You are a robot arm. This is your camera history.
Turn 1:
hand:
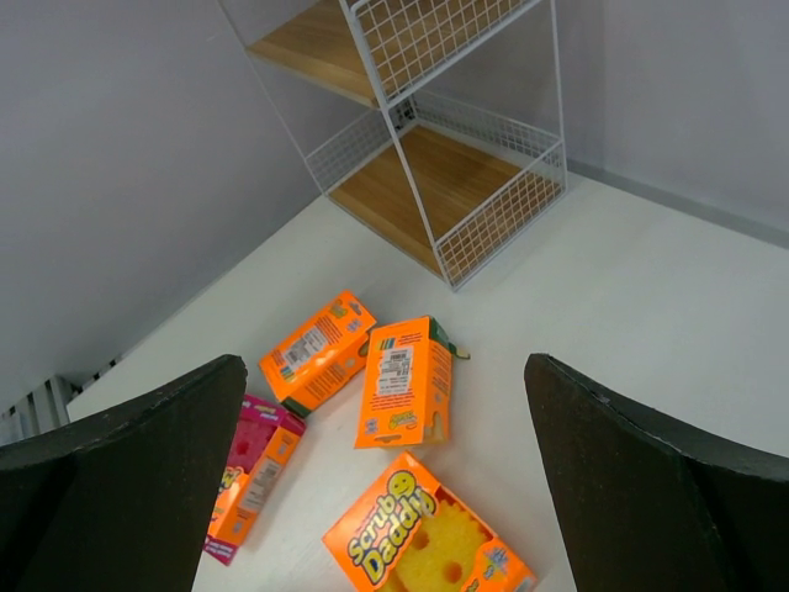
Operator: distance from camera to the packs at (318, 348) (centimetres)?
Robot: 51.5 cm.
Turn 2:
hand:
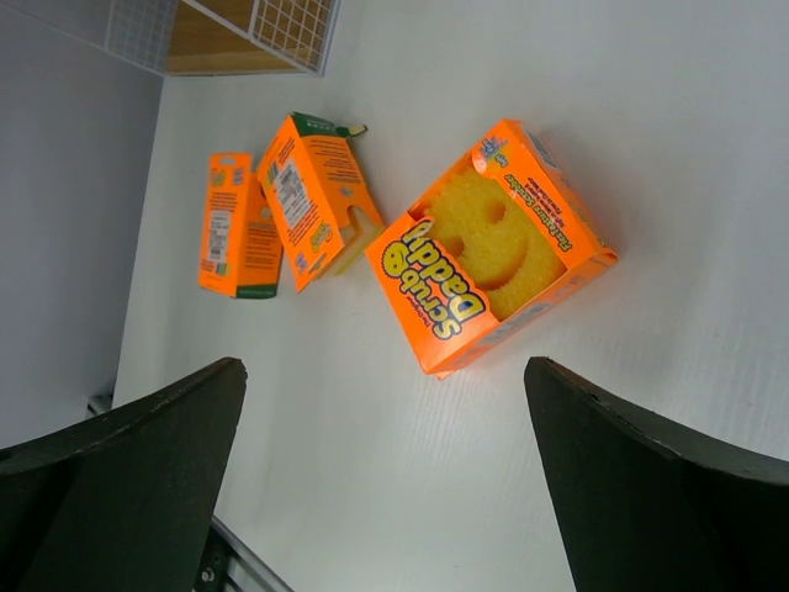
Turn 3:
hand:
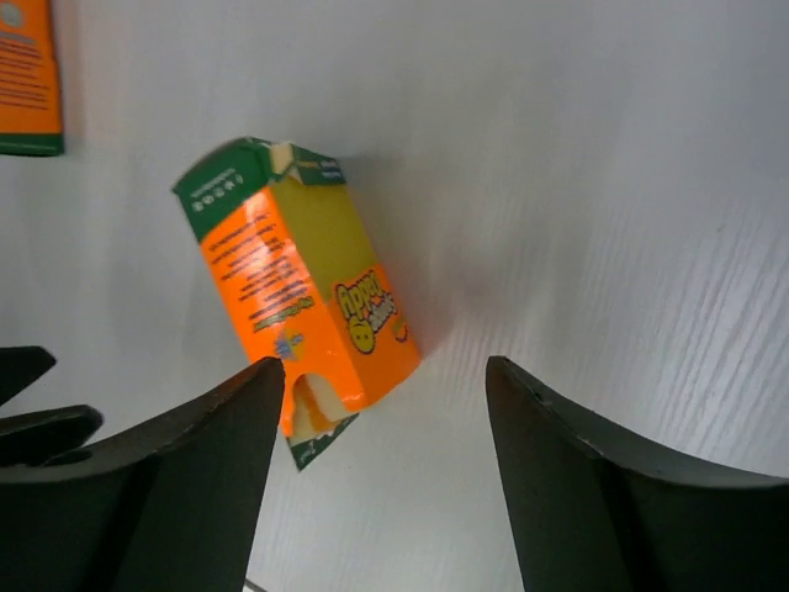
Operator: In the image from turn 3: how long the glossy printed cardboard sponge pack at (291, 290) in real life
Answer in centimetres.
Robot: 11.5 cm.
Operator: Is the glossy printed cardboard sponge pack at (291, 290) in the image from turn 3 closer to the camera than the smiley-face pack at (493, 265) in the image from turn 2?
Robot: Yes.
